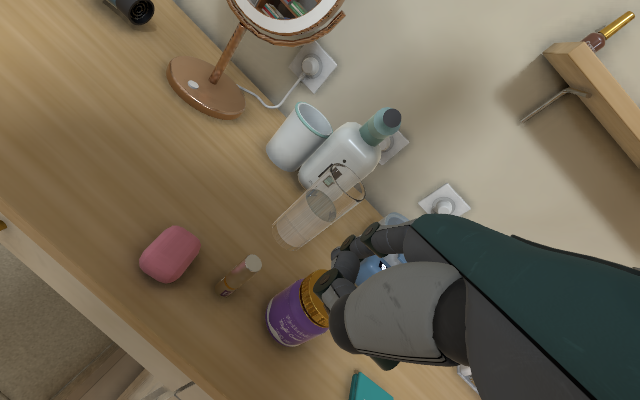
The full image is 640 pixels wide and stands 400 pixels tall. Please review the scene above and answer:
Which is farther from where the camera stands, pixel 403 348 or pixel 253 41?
pixel 253 41

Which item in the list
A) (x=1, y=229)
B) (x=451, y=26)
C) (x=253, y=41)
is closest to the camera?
(x=1, y=229)

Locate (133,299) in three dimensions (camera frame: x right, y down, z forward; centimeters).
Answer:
(-18.4, 9.8, 28.7)

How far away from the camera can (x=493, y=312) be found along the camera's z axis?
0.06 m

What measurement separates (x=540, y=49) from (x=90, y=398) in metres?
1.29

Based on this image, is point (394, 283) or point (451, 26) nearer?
point (394, 283)

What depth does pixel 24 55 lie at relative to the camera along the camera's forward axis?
35.9cm

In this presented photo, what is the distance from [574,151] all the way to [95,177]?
78.1 centimetres

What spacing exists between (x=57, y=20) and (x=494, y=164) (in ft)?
2.62

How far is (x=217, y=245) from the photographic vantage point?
383 mm

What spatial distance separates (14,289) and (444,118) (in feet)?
2.92

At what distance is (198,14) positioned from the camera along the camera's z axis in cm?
68.5

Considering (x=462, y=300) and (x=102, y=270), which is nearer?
(x=462, y=300)

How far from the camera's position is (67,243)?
0.28 metres

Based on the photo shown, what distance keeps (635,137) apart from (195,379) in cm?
66.5

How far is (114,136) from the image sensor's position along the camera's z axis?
376 millimetres

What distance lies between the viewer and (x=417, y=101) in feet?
2.00

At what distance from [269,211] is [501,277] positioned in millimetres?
435

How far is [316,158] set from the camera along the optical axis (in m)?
0.53

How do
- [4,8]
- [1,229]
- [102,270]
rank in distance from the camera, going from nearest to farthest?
[102,270] → [1,229] → [4,8]

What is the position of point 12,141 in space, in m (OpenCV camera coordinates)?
(-0.315, -0.060, 0.297)

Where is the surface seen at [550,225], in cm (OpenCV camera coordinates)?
(50.0, 5.5, 62.9)

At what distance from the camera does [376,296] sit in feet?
0.30
